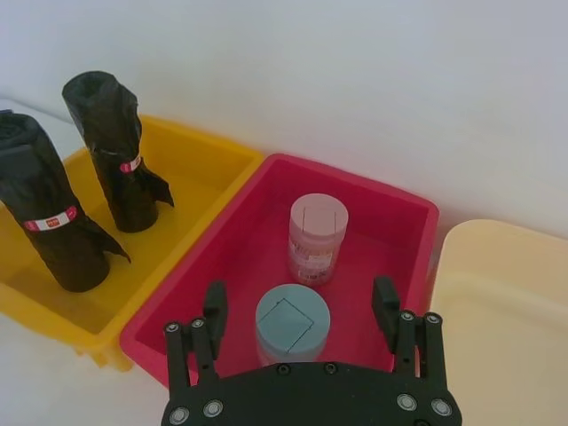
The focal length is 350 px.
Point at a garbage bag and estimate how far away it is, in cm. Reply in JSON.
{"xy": [101, 106], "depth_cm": 27.0}
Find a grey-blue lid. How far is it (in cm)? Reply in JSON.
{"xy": [293, 314], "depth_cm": 23.1}
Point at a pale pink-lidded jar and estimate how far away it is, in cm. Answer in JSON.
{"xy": [318, 215], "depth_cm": 29.9}
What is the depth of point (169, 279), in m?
0.261
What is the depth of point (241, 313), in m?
0.321
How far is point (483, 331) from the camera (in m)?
0.322
